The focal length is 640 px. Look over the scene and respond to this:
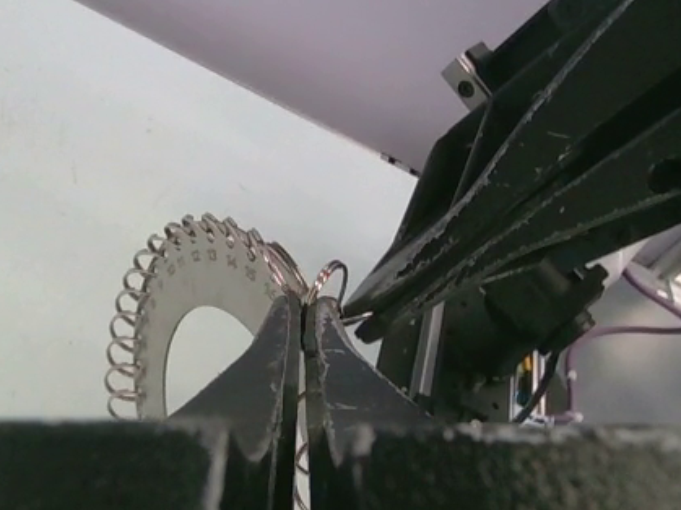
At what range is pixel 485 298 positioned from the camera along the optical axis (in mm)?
542

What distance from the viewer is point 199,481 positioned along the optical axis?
0.04m

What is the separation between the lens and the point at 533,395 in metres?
0.58

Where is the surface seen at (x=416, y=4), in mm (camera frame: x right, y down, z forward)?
(86, -285, 713)

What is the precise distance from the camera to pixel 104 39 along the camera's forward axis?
68.7 cm

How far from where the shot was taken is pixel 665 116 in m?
0.15

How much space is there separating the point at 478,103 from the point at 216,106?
52.7cm

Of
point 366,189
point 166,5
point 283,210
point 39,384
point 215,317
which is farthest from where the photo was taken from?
point 166,5

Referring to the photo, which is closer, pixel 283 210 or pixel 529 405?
pixel 529 405

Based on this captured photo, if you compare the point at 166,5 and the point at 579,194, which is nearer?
the point at 579,194

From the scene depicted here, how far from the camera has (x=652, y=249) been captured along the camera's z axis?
823 millimetres

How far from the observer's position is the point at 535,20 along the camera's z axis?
194 millimetres

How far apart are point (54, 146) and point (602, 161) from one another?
1.683ft

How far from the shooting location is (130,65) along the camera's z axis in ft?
2.21

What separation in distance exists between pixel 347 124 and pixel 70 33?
348 mm

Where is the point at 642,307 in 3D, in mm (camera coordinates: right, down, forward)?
(356, 62, 767)

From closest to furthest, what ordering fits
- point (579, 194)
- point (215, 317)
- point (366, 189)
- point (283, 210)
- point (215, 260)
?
point (579, 194)
point (215, 260)
point (215, 317)
point (283, 210)
point (366, 189)

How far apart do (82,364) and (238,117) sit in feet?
1.16

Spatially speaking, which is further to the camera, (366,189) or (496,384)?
(366,189)

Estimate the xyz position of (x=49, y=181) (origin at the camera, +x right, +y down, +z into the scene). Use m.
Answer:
(-0.246, -0.063, 0.522)

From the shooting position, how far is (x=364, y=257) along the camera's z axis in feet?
2.05

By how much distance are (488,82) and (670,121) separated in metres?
0.07

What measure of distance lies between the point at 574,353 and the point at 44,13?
67.1 centimetres
